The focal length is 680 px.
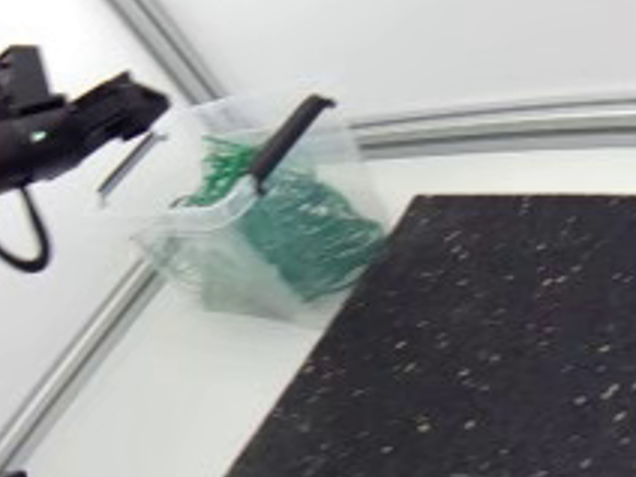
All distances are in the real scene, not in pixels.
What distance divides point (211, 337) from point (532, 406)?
40.1cm

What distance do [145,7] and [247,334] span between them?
483 mm

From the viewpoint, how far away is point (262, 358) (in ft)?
2.16

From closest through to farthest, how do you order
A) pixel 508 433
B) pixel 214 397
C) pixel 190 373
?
pixel 508 433 → pixel 214 397 → pixel 190 373

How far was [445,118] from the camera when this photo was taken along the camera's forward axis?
2.433ft

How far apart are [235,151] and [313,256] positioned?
0.587ft

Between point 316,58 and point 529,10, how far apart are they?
30.2 cm

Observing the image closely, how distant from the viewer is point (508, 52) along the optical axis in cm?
66.6

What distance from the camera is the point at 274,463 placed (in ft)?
1.72

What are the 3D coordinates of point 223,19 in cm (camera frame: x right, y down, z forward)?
(-11.9, -29.1, 86.3)

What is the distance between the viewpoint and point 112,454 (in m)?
0.67

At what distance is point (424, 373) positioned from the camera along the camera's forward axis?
1.687 feet

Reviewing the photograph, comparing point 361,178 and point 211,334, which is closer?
point 361,178

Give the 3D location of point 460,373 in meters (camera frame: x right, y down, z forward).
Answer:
(0.107, 0.098, 0.494)

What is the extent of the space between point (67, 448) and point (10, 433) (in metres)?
0.09

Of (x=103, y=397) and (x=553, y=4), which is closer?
(x=553, y=4)

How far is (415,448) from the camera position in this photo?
18.28 inches

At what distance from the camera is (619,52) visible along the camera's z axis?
586 millimetres

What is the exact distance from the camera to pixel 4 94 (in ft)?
1.44

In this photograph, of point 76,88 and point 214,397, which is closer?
point 214,397

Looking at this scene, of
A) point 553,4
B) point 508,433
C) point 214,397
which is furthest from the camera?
point 214,397

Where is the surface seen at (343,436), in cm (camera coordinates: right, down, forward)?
(2.1, 15.1, 50.9)

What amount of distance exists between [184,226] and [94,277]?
1.196ft
